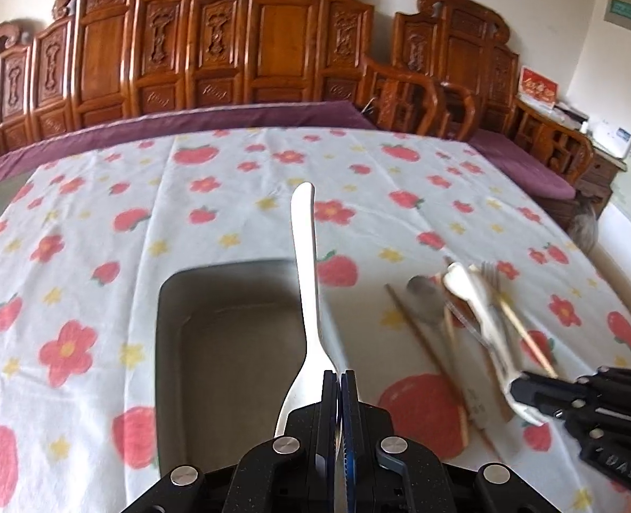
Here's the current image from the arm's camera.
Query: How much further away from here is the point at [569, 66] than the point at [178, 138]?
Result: 70.9 cm
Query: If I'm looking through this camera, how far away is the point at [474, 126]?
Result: 79.7 cm
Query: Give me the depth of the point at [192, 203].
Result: 40.7 cm
